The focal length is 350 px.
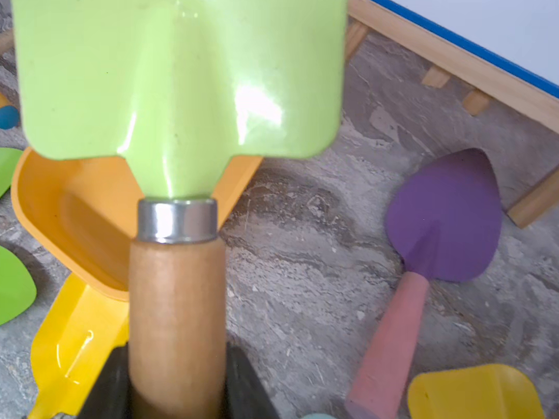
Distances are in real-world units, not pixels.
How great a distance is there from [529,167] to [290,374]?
0.255 meters

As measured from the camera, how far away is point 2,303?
246 mm

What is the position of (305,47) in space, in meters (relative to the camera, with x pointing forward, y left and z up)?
(0.079, -0.005, 0.034)

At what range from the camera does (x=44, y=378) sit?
0.781 feet

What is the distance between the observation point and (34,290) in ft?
0.812

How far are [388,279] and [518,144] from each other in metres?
0.165

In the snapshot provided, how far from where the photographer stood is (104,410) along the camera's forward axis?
0.060m

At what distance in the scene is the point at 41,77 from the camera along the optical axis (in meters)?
0.064

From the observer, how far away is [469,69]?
27.6cm

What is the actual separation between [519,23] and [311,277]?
209 millimetres

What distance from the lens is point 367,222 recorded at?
1.059 feet

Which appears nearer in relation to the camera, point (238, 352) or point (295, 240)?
point (238, 352)

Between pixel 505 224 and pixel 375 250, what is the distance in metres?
0.102

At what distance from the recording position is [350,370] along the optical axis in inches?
11.19

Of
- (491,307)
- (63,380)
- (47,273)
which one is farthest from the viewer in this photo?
(491,307)

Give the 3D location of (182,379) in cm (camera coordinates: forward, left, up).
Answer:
(7.5, 2.1, -3.4)

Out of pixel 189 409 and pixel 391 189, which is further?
pixel 391 189

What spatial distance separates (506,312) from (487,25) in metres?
0.188

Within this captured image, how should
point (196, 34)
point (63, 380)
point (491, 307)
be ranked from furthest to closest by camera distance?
point (491, 307) > point (63, 380) > point (196, 34)

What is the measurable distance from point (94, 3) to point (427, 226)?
0.300 meters

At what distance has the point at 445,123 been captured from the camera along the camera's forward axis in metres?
0.364

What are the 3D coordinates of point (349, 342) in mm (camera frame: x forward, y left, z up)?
(290, -45, -89)

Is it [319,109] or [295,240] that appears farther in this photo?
[295,240]
